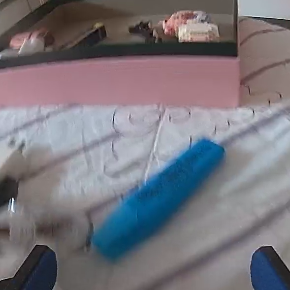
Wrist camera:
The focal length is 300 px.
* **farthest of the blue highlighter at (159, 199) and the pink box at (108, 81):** The pink box.
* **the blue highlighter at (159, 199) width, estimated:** 1.1 inches.
